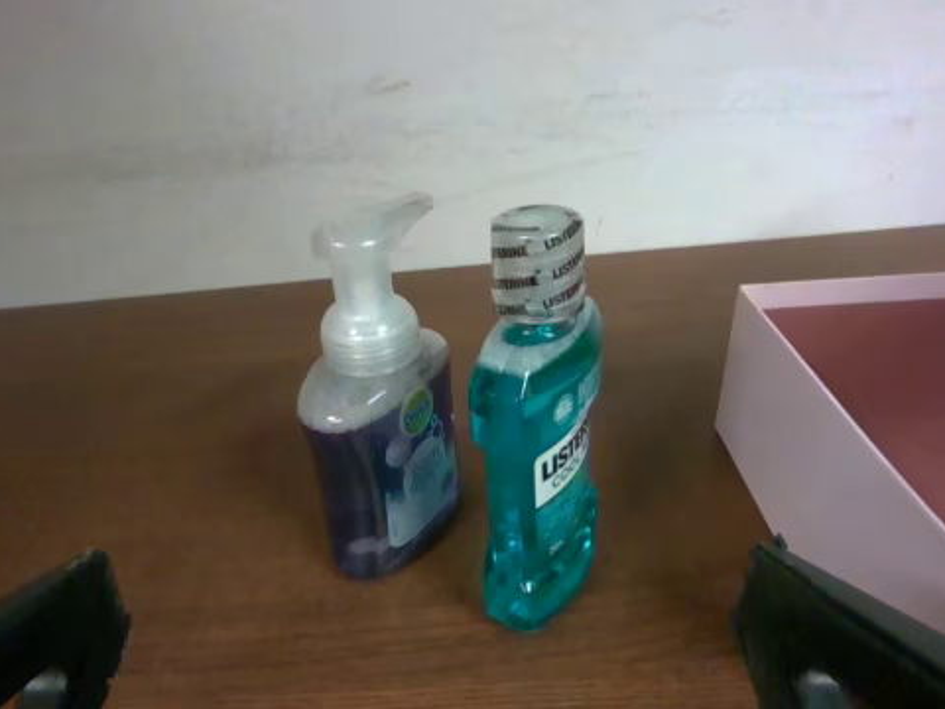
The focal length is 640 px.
I'd like to know the width of the teal mouthwash bottle. Use mm. Roughly is fine. Number only.
43
What's the z-distance of the teal mouthwash bottle from the camera? Use mm. Roughly is fine. Number only.
221
